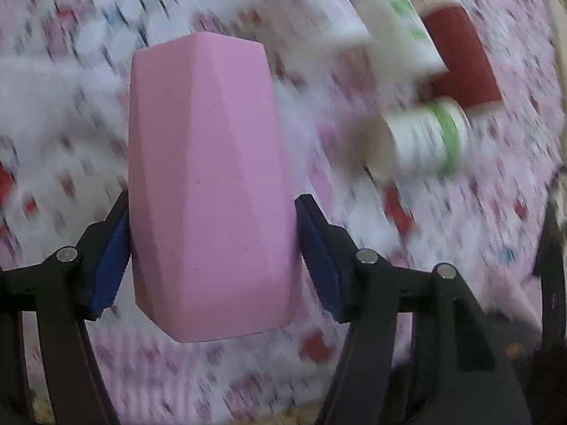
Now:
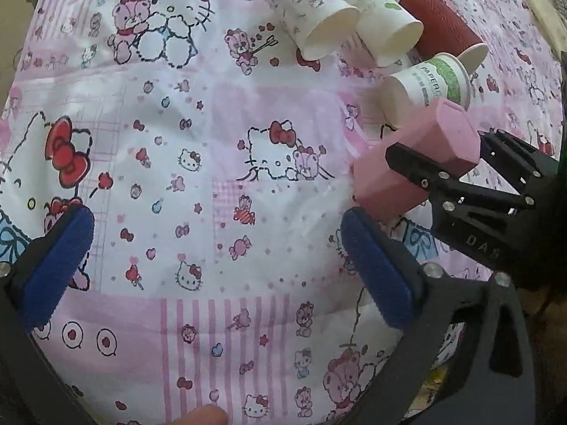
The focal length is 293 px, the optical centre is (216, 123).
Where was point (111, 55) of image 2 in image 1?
[45, 43]
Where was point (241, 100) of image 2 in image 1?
hidden
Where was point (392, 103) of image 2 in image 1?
[376, 148]
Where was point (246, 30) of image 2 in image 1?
[221, 14]
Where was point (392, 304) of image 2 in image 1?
on the gripper
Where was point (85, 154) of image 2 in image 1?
[10, 169]
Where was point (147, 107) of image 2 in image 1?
[75, 121]
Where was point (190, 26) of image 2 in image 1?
[147, 8]
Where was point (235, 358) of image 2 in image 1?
[144, 376]
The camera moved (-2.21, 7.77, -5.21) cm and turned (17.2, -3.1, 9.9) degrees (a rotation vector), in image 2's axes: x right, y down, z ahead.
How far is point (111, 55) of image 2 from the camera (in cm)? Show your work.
Same point in image 1: (45, 43)
Lens distortion: too large to triangulate
Estimated depth: about 23.7 cm
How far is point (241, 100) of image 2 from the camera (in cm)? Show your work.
Same point in image 1: hidden, so can't triangulate
Estimated depth: about 24.4 cm
